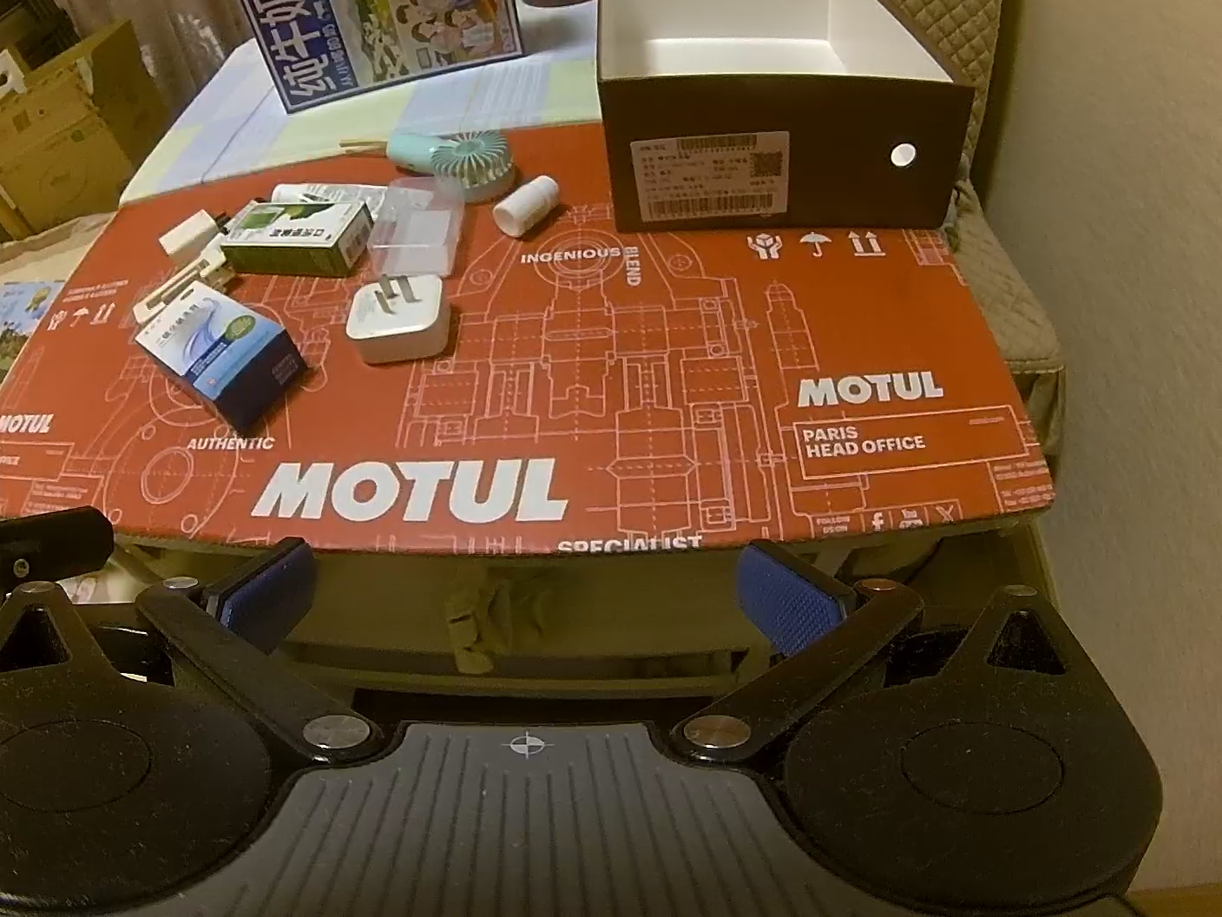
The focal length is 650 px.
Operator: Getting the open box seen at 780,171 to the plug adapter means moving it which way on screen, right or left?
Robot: Left
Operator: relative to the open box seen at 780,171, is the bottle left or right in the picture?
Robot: Left
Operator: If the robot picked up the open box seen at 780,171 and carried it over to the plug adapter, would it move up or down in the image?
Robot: Down
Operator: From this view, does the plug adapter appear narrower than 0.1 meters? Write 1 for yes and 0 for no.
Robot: 1
